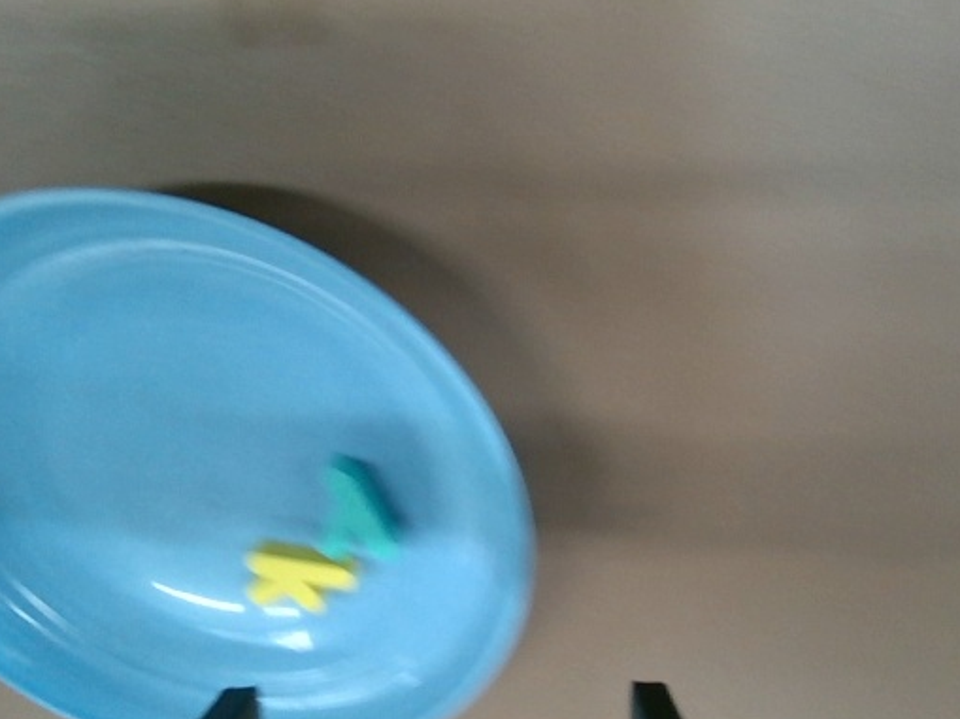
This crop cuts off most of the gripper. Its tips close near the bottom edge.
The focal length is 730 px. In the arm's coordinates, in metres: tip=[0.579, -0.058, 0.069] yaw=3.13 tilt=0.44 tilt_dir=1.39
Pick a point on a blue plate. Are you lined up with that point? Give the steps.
Blue plate: pixel (112, 404)
Going straight down, the gripper lands at: (475, 536)
Gap right in the picture ≈ -0.106 m
Gap up in the picture ≈ 0.038 m
Picture right, in the arm's axes = (cos(yaw), sin(yaw)) = (cos(3.13), sin(3.13)) = (-1.000, 0.012)
Picture up, in the arm's axes = (-sin(yaw), cos(yaw)) = (-0.012, -1.000)
Move = gap right × picture right + gap up × picture up = -0.106 × (-1.000, 0.012) + 0.038 × (-0.012, -1.000) = (0.106, -0.039) m
Target = tip + move = (0.579, -0.058) + (0.106, -0.039) = (0.685, -0.097) m
Distance to move = √(0.106² + (-0.039)²) = 0.113 m
Lined up (within 0.02 m)? 0.113 ≥ 0.02, so no
